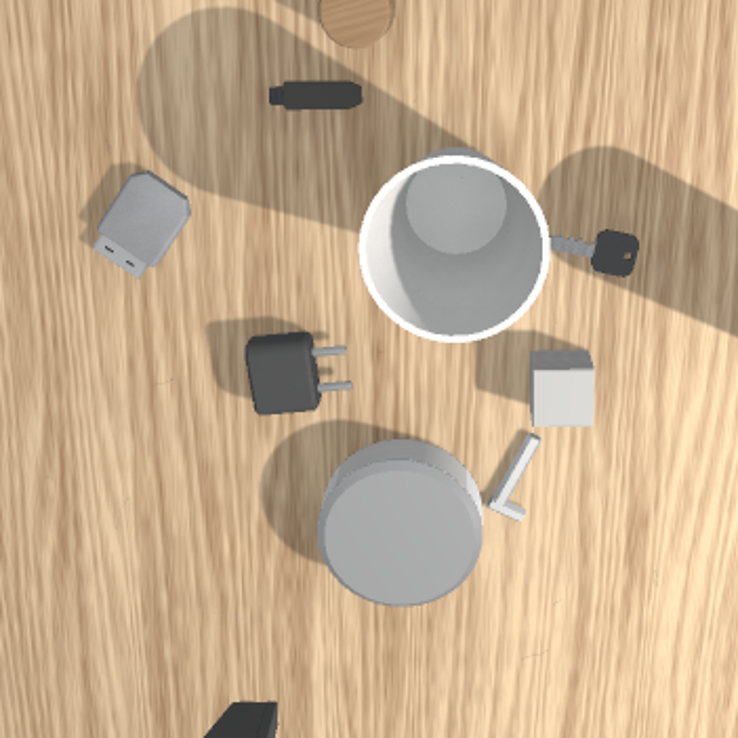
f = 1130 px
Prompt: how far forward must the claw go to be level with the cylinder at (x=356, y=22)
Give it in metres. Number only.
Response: 0.355

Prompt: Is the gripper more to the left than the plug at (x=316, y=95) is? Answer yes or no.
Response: No.

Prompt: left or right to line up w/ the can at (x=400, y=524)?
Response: left

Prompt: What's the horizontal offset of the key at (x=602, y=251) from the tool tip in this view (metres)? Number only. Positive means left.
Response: -0.057

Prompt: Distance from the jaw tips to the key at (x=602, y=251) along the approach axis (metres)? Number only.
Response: 0.393

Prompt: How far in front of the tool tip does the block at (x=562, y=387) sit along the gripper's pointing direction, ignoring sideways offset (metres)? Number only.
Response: 0.366

